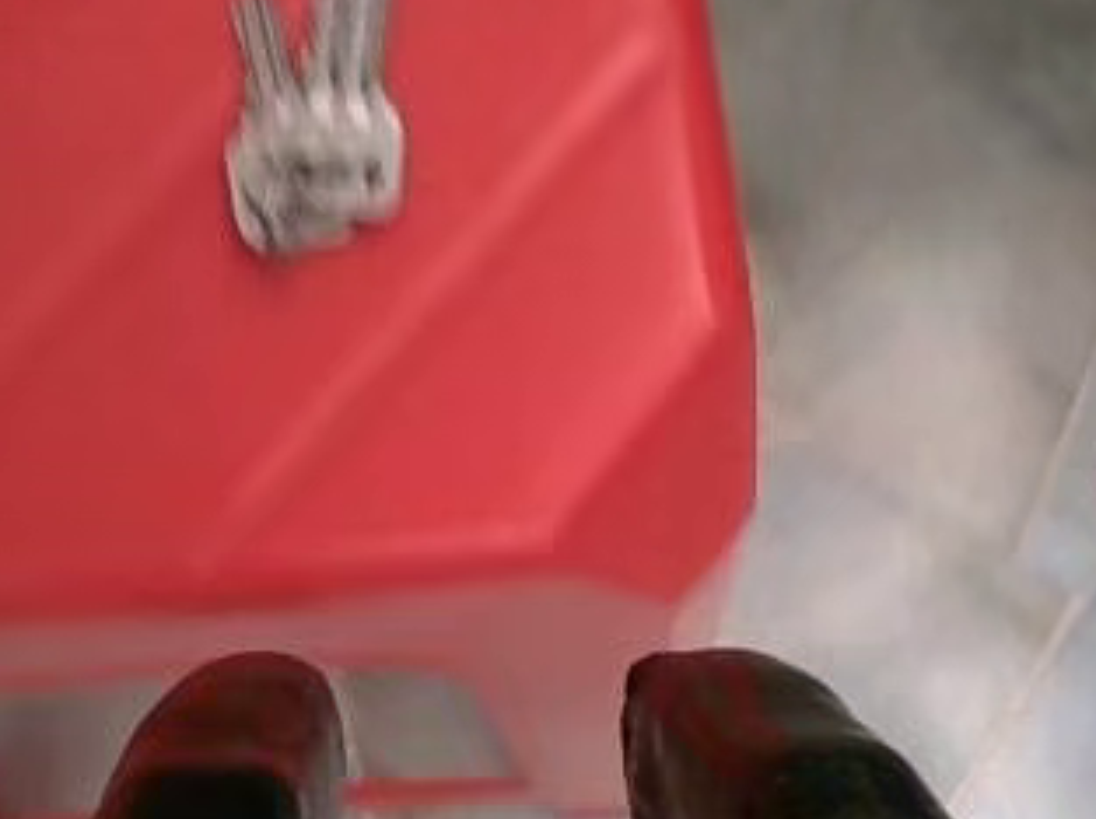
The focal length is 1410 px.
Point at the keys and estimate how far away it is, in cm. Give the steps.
Position in the image: (313, 110)
Opposite edges: (240, 115), (390, 98)
Apparent size = √((390 − 240)² + (115 − 98)²) = 151 px
Actual size ≈ 2.5 cm
Depth = focal length × actual size ÷ apparent size = 1410 × 2.5 ÷ 151 = 23.3 cm
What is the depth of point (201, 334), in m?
0.230
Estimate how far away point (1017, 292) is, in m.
0.680
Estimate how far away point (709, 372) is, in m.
0.227
